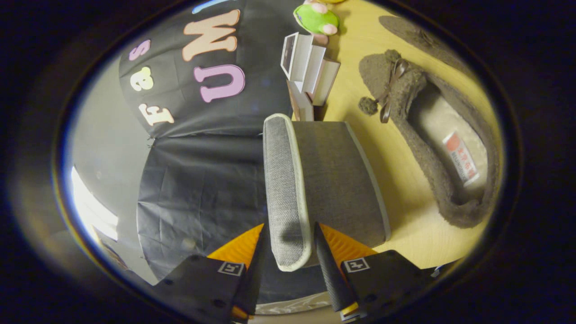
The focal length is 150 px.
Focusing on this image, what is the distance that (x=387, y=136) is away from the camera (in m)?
0.185

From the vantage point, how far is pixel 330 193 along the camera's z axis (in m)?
0.186

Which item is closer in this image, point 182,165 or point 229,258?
point 229,258

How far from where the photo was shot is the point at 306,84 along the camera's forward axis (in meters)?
0.324

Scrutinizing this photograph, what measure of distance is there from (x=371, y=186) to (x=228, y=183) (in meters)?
0.858

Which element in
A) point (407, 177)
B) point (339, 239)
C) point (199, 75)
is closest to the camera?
point (339, 239)

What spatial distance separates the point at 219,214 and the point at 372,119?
0.897 m

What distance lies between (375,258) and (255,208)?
0.833 metres

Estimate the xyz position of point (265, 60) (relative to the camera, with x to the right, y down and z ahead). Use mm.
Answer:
(-138, -655, 571)

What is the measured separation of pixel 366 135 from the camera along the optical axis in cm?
23.6

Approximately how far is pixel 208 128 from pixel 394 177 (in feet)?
4.003

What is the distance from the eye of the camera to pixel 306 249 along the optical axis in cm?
12.2

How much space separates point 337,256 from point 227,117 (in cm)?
110.0

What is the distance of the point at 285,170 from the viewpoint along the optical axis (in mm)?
169

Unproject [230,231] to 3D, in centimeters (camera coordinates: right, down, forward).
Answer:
(-34.9, 41.8, 72.8)

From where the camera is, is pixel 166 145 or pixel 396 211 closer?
pixel 396 211

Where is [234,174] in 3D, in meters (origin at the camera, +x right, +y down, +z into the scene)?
(-0.373, 0.050, 0.918)

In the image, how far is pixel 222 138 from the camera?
1009 millimetres

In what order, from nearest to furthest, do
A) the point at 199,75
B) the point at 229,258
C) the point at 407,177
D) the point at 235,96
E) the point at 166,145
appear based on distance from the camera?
1. the point at 229,258
2. the point at 407,177
3. the point at 199,75
4. the point at 235,96
5. the point at 166,145

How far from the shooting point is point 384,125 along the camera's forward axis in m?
0.187

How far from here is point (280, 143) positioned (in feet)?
0.626

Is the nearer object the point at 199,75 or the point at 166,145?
the point at 199,75

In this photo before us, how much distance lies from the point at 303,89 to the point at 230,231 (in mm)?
855
